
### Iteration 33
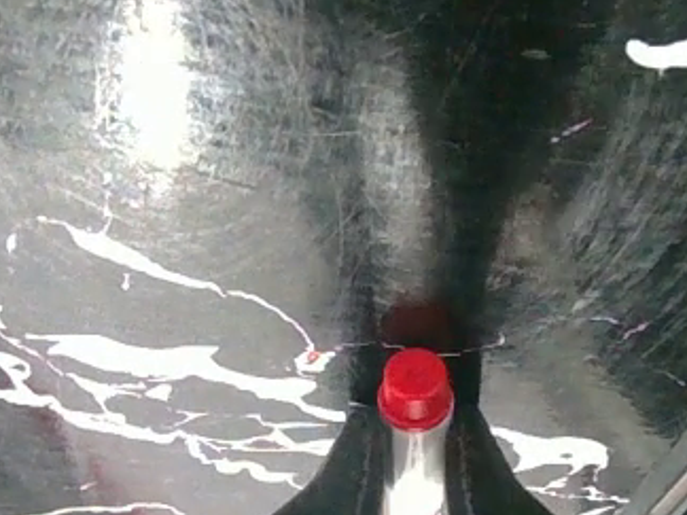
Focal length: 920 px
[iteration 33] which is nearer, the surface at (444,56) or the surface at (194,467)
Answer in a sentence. Between the surface at (444,56) and the surface at (194,467), the one that comes first in depth is the surface at (444,56).
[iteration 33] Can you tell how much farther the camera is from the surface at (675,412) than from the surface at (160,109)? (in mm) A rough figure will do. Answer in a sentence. The range offset of the surface at (675,412) beyond the surface at (160,109) is 45 millimeters.

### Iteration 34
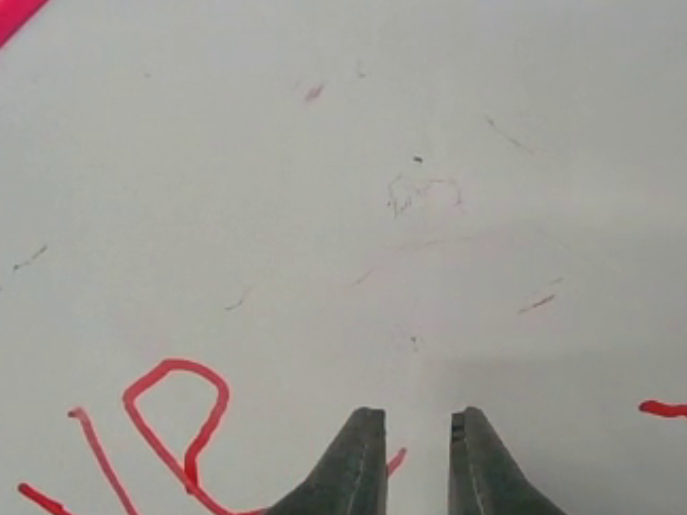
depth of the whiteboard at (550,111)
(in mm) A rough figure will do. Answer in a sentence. The whiteboard at (550,111) has a depth from the camera of 158 millimeters.
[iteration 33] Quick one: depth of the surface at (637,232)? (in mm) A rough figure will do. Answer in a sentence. The range from the camera to the surface at (637,232) is 111 millimeters.
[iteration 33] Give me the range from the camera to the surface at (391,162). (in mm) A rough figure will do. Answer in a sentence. The photo places the surface at (391,162) at a depth of 104 millimeters.
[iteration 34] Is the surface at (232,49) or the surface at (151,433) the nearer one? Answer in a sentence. Between the surface at (232,49) and the surface at (151,433), the one closer to the camera is the surface at (232,49).
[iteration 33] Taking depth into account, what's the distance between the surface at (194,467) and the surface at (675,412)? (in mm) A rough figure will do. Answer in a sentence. The distance from the surface at (194,467) to the surface at (675,412) is 83 millimeters.
